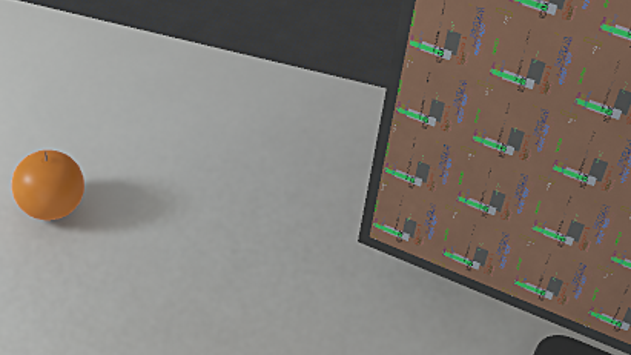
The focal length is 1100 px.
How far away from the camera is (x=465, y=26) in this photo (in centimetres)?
73.0

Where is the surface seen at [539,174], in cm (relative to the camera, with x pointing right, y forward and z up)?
(15.6, 77.4, 0.2)

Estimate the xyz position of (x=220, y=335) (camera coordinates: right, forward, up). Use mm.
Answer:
(-82, 944, -136)

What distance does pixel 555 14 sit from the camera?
27.42 inches

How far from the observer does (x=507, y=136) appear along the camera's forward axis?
76.7cm

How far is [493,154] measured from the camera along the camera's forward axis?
2.564 ft

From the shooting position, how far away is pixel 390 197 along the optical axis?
0.85 meters

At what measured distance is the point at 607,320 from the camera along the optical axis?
825mm

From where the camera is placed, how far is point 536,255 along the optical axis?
81.9cm

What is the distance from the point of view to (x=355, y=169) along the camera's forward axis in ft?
3.68

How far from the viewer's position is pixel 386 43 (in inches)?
111.01
